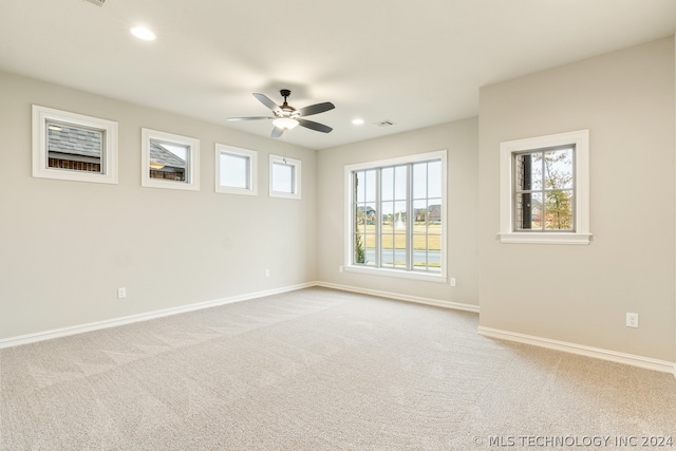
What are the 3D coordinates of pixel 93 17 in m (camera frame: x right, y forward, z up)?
(-1.89, 2.63, 1.61)

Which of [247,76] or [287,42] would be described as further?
[247,76]

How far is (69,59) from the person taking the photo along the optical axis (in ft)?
10.7

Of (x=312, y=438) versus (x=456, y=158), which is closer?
(x=312, y=438)

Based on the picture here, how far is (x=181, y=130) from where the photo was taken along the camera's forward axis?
4.94 metres

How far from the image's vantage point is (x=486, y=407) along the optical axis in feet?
7.73

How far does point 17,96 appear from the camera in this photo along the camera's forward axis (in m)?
3.59

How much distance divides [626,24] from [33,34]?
484cm

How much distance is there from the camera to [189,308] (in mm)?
4965

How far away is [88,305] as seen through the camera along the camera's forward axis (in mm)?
4043

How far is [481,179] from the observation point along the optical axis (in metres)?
3.93

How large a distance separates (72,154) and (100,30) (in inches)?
74.2

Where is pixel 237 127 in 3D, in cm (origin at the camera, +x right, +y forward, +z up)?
(-163, 550, 159)

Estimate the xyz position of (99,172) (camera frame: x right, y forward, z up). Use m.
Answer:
(-2.94, 4.20, 0.65)

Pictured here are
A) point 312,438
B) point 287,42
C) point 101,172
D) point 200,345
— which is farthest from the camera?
point 101,172

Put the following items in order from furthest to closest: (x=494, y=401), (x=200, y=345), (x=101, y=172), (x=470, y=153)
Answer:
(x=470, y=153) > (x=101, y=172) > (x=200, y=345) > (x=494, y=401)

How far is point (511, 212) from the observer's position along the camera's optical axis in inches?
147

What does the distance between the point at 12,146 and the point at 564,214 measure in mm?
5805

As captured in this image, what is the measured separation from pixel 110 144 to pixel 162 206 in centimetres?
98

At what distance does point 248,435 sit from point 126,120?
413 centimetres

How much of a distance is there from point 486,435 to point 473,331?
6.92 feet

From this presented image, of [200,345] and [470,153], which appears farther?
[470,153]

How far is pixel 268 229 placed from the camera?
20.1 feet
